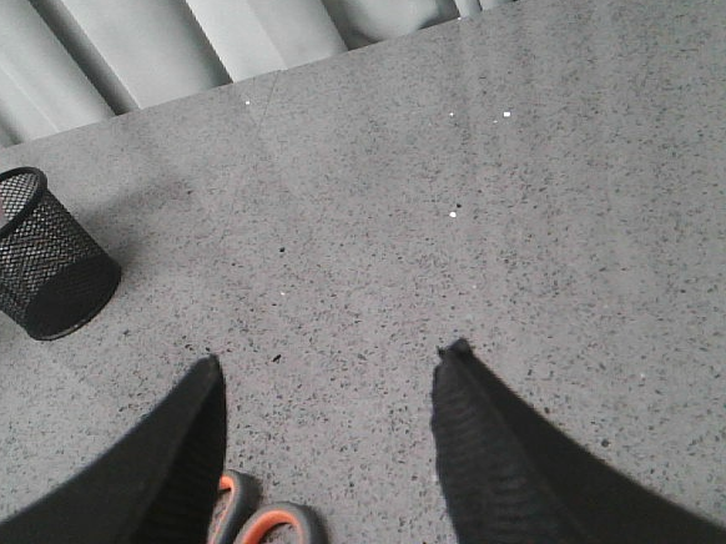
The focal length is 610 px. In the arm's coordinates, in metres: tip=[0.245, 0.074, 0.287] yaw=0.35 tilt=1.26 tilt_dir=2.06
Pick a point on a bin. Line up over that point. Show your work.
Bin: at (30, 263)
Spot straight below the gripper: below the image
Offset right in the image ≈ -0.254 m
Offset up in the image ≈ 0.235 m
Image right, in the arm's axes = (cos(yaw), sin(yaw)) = (cos(0.35), sin(0.35)) = (0.939, 0.343)
Image up, in the arm's axes = (-sin(yaw), cos(yaw)) = (-0.343, 0.939)
Move = offset right × image right + offset up × image up = -0.254 × (0.939, 0.343) + 0.235 × (-0.343, 0.939) = (-0.319, 0.134) m
Goal = tip + move = (0.245, 0.074) + (-0.319, 0.134) = (-0.074, 0.208) m
Distance to move = √((-0.319)² + 0.134²) = 0.346 m
Already lined up (within 0.02 m)? 0.346 ≥ 0.02, so no
